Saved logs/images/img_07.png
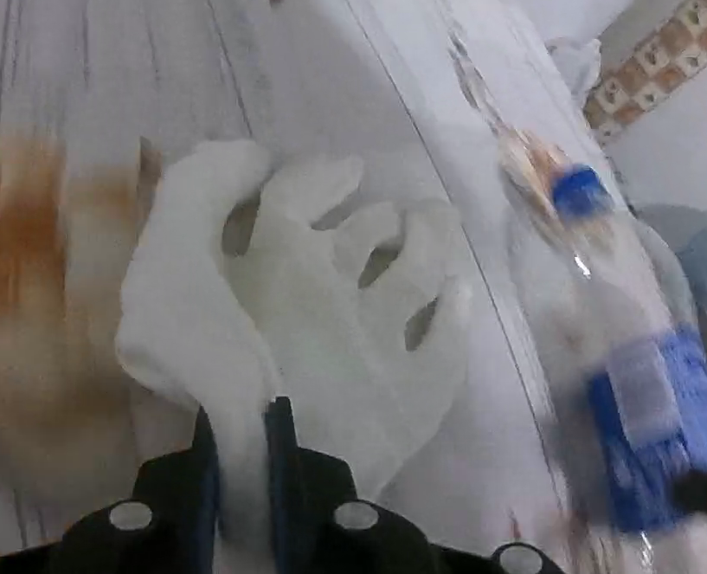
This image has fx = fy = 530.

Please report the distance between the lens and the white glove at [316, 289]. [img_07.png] About 16.4 centimeters
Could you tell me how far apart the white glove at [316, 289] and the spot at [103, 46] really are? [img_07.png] About 13.1 centimeters
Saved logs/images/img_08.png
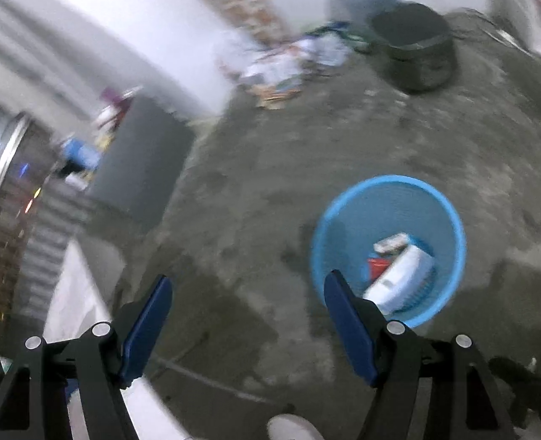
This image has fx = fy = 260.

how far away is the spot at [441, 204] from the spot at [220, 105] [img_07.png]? About 10.3 centimeters
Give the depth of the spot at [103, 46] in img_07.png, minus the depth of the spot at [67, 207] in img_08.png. -166.1 centimeters
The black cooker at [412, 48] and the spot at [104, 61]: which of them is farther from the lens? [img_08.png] The spot at [104, 61]
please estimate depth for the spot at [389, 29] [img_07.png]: About 30.1 centimeters
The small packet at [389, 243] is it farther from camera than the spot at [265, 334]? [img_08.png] Nope
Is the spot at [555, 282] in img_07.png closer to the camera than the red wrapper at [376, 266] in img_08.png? Yep
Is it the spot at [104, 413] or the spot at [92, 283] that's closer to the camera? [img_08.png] The spot at [104, 413]
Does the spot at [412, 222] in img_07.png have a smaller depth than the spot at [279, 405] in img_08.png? Yep
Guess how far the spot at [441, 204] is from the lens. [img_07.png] About 23.2 centimeters
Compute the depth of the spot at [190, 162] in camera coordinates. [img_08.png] About 122.4 centimeters
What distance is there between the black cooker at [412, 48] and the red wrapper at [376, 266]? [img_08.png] About 54.7 centimeters
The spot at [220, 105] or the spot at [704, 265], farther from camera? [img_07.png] The spot at [704, 265]
